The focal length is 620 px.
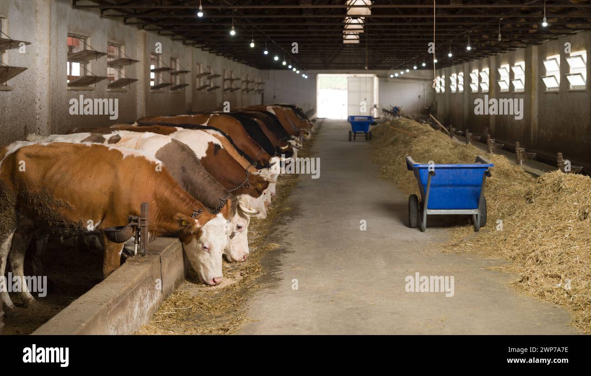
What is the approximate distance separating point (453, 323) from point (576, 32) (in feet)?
54.4

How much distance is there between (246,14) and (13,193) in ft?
39.8

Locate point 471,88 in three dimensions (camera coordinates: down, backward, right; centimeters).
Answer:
(-572, -3559, 1014)

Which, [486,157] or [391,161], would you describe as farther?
[391,161]

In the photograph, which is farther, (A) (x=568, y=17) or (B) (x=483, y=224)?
(A) (x=568, y=17)

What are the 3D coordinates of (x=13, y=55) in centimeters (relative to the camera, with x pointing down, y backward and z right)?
(-229, -1065, -487)

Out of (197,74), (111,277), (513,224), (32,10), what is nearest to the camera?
(111,277)

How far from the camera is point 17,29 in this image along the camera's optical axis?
10727 millimetres

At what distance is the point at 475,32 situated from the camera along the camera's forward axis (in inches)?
777

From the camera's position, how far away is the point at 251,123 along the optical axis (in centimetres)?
1384

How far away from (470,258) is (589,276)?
1.51 meters

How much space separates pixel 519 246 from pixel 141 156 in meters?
4.42

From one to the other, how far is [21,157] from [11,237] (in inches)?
33.0

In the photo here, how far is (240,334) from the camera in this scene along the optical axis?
15.7ft

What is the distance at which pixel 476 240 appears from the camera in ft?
26.0

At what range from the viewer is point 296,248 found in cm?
780

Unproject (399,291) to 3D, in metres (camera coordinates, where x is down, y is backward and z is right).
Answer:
(1.00, -5.95, 1.00)

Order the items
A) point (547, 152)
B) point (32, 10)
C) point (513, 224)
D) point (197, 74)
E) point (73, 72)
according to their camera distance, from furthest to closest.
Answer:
point (197, 74) > point (547, 152) > point (73, 72) > point (32, 10) > point (513, 224)

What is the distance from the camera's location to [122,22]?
53.4 ft

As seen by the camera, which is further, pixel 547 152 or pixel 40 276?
pixel 547 152

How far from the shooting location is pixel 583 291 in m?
5.60

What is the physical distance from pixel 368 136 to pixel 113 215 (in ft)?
67.3

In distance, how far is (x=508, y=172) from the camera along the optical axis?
11156mm
